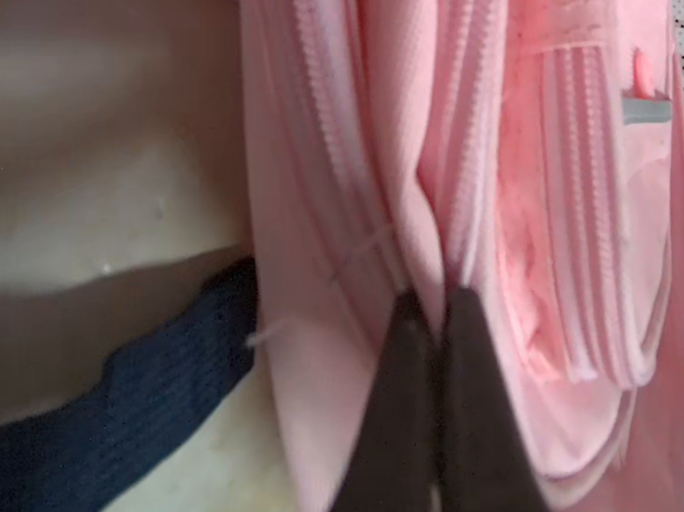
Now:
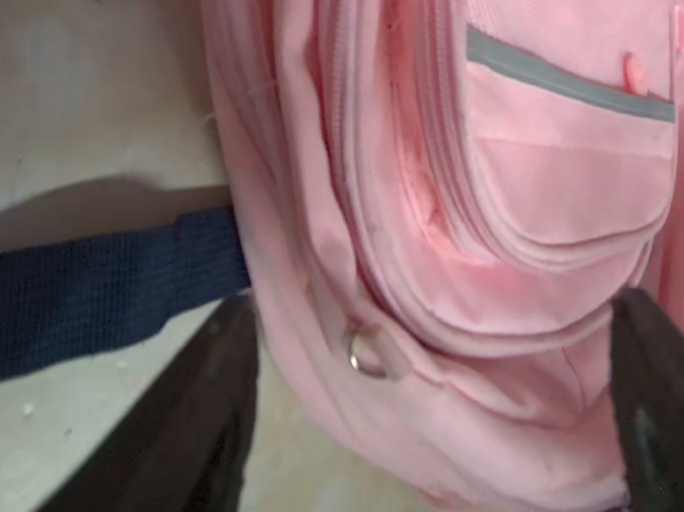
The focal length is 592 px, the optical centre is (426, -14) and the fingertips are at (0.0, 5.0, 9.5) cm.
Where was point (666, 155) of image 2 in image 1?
[664, 155]
